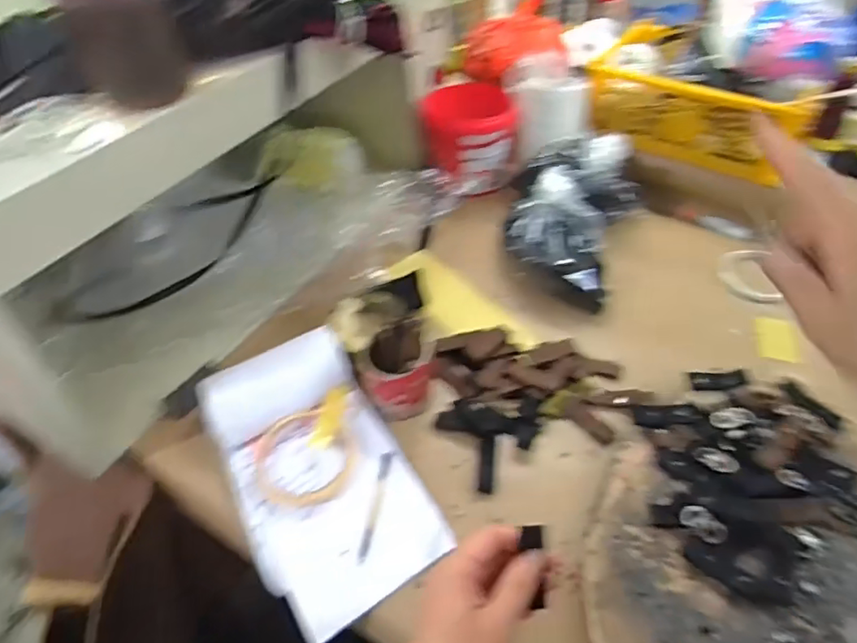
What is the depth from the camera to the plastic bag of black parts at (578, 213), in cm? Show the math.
Edge pixels: (619, 134), (565, 300)
Actual span across the view ~ 21.4 cm
Span in pixels = sqrt((619 - 565)**2 + (300 - 134)**2) = 175 px
Focal length ~ 580 px
Distance from the camera = focal length * actual span / span in pixels = 580 * 21.4 / 175 = 70.9 cm
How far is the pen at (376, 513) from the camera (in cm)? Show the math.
Edge pixels: (389, 451), (361, 563)
Actual span across the view ~ 10.0 cm
Span in pixels = sqrt((389 - 361)**2 + (563 - 451)**2) = 115 px
Distance from the camera = focal length * actual span / span in pixels = 580 * 10.0 / 115 = 50.4 cm
